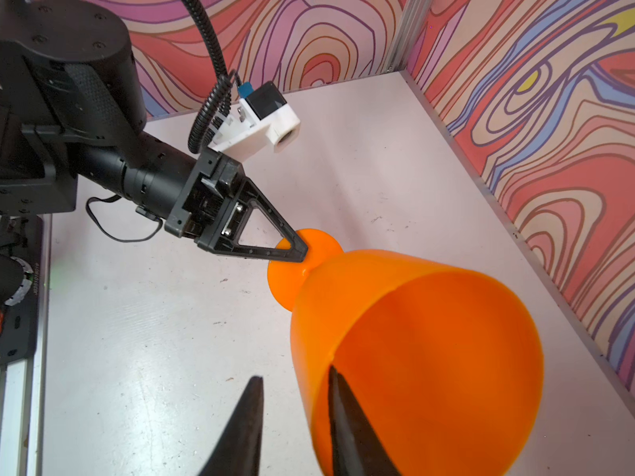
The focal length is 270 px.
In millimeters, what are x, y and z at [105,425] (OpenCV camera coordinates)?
(-250, 207, 290)

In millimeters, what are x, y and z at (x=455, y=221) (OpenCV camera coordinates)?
(230, -27, 479)

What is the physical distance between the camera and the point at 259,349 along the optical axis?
1.145 feet

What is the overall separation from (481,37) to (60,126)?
609 millimetres

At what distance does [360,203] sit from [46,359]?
1.599ft

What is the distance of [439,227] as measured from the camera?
469 millimetres

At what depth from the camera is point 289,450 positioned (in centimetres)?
31.2

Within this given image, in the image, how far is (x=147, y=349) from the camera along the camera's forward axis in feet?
1.07

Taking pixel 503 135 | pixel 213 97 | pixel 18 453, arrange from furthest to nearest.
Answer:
pixel 503 135
pixel 18 453
pixel 213 97

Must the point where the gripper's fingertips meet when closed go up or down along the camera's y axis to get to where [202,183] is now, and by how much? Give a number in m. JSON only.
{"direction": "up", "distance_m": 0.088}

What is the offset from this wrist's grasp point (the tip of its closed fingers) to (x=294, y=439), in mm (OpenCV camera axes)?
(-18, 174, 223)

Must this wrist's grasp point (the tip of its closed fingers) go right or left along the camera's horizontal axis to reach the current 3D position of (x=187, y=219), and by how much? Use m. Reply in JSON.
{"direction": "left", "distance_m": 0.082}

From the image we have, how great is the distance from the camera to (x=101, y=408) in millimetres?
296

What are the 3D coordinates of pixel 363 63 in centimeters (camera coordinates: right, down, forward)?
(10.5, -38.4, 63.8)

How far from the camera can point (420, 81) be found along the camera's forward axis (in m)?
0.63

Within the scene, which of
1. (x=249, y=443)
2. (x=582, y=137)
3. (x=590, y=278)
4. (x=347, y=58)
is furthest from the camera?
(x=347, y=58)

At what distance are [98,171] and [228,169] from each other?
0.11 metres

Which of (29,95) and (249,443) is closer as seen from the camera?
(249,443)

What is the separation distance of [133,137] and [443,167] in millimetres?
504

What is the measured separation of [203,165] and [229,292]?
0.752 feet

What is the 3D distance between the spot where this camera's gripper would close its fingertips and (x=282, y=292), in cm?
14.8

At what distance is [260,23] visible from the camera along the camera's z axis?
0.48 metres

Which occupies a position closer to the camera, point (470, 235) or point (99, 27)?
point (99, 27)

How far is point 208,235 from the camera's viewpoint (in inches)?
8.18

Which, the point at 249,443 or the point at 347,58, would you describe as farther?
the point at 347,58

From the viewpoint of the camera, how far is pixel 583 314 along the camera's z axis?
1.484ft

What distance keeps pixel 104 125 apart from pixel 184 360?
279 mm
